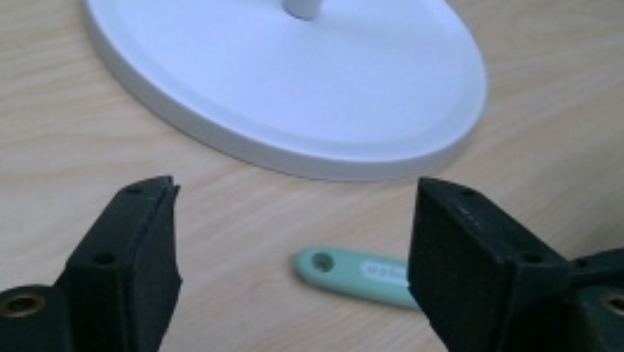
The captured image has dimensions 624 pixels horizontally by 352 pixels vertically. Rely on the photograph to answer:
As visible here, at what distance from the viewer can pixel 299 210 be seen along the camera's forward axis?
197 millimetres

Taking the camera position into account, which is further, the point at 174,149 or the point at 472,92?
the point at 472,92

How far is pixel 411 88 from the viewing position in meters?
0.258

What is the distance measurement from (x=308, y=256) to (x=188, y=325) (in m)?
0.047

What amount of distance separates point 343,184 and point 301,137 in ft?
0.087

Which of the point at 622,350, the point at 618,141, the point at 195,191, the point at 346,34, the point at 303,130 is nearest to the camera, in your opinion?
the point at 622,350

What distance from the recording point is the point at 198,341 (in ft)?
0.490

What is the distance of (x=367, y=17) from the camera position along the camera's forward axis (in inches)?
11.31

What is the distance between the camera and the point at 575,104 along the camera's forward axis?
0.325 metres

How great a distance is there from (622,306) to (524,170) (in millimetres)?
200

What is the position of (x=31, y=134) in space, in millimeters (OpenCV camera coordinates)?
(-101, -15, 177)

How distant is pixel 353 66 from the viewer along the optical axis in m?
0.253

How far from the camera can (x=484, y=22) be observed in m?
0.356

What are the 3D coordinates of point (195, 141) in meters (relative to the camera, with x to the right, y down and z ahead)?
(-0.047, -0.013, 0.201)

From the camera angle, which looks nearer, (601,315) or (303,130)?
(601,315)

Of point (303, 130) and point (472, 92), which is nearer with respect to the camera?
point (303, 130)

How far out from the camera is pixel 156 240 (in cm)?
8.9

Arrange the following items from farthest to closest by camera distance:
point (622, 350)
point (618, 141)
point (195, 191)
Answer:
point (618, 141) → point (195, 191) → point (622, 350)

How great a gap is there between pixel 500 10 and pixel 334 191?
0.784ft

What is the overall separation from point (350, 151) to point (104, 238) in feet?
0.461

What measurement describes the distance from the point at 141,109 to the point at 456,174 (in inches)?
5.63

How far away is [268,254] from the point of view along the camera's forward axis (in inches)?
7.04

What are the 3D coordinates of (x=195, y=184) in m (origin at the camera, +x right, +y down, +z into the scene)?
(-0.044, 0.003, 0.188)
